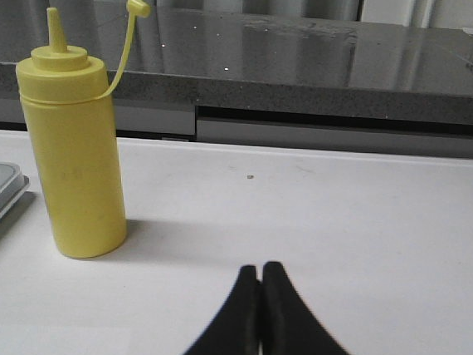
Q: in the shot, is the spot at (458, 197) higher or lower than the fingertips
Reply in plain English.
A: The spot at (458, 197) is higher in the shot.
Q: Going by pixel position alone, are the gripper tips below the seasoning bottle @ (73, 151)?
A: Yes.
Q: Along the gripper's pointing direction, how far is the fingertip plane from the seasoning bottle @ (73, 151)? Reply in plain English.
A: The seasoning bottle @ (73, 151) is 7.9 inches ahead.
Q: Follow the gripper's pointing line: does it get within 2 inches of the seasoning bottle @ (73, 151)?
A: No.
